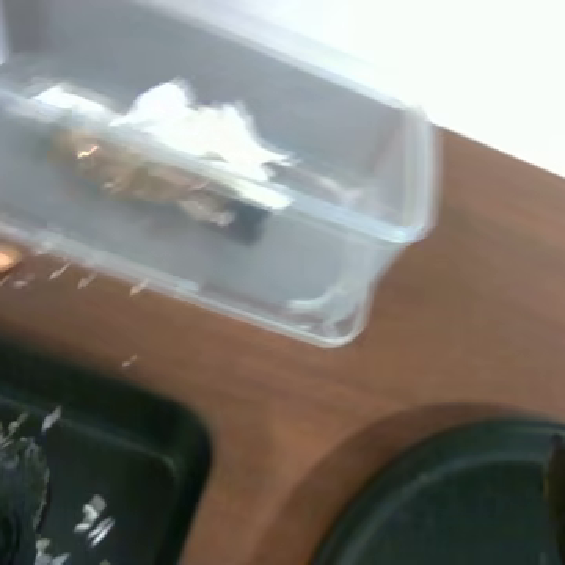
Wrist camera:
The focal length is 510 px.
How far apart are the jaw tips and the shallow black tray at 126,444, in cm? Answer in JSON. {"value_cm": 19}
